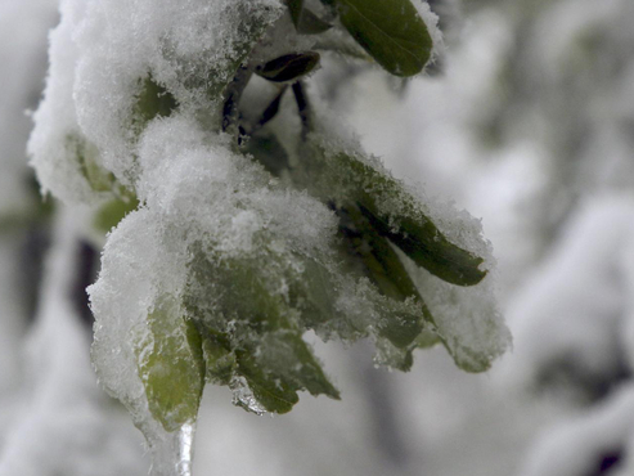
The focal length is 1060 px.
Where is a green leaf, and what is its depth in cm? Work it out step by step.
Pixel: (255, 331)
Edges: (202, 254), (297, 398)
Span in pixels = √((297 − 202)² + (398 − 254)²) = 173 px
Real span ≈ 3.8 cm
Distance from the camera = focal length × real span ÷ span in pixels = 1060 × 3.8 ÷ 173 = 23.3 cm
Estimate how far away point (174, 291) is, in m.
0.240
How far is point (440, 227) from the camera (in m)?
0.257
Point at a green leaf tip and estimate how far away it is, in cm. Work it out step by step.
Pixel: (171, 366)
Edges: (166, 299), (175, 430)
Span in pixels = √((175 − 166)² + (430 − 299)²) = 131 px
Real span ≈ 2.9 cm
Distance from the camera = focal length × real span ÷ span in pixels = 1060 × 2.9 ÷ 131 = 23.5 cm
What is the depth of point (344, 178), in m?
0.266
